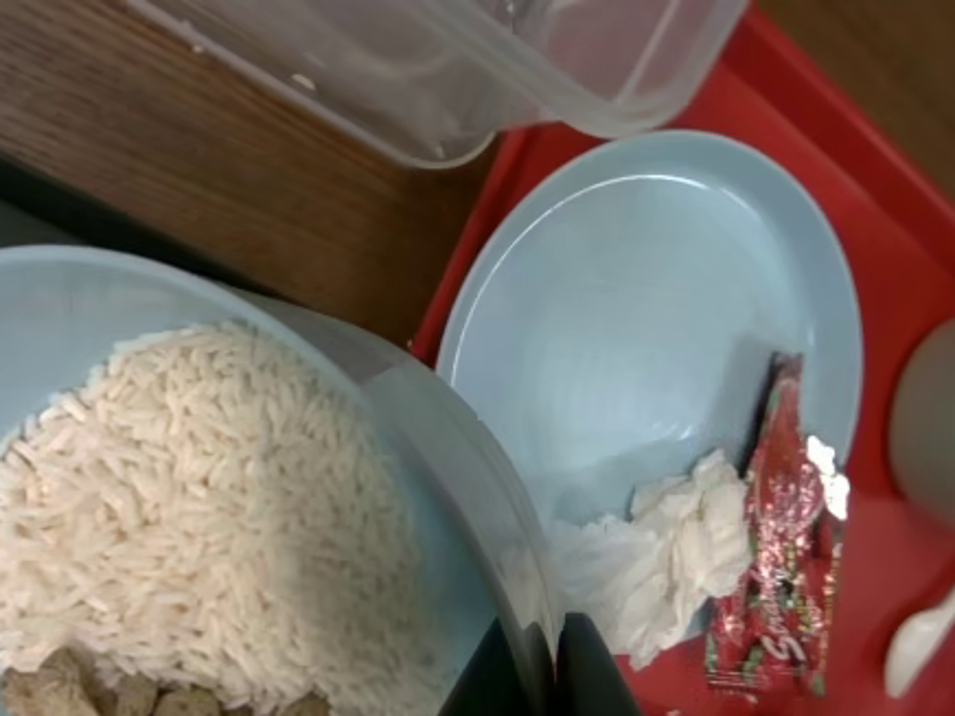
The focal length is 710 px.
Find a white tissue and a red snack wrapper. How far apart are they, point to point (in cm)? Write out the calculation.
White tissue: at (642, 568), depth ≈ 25.4 cm
Red snack wrapper: at (769, 631), depth ≈ 28.1 cm
Gap across the image ≈ 6.2 cm
Depth gap = 28.1 - 25.4 = 2.7 cm
Straight-line distance = sqrt(gap across the image^2 + depth gap^2) = sqrt(6.2^2 + 2.7^2) = 6.8 cm
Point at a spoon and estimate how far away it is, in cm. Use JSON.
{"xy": [925, 631], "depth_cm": 36.9}
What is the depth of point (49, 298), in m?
0.10
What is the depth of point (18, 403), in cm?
11.5
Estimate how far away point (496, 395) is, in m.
0.24
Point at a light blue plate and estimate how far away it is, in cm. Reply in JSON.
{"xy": [662, 272], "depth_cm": 26.0}
